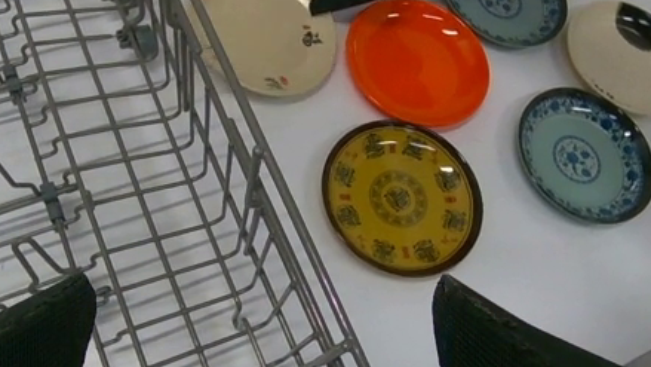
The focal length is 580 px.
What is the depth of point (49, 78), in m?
0.508
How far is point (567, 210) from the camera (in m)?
0.550
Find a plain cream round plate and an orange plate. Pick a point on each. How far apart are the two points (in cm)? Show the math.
Plain cream round plate: pixel (281, 48), depth ≈ 56.9 cm
Orange plate: pixel (417, 57), depth ≈ 59.2 cm
Gap in the image plane ≈ 13.9 cm
Depth gap = 59.2 - 56.9 = 2.3 cm
Distance = √(gap in the image plane² + depth gap²) = √(13.9² + 2.3²) = 14.1 cm
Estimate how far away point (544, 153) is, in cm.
57.8
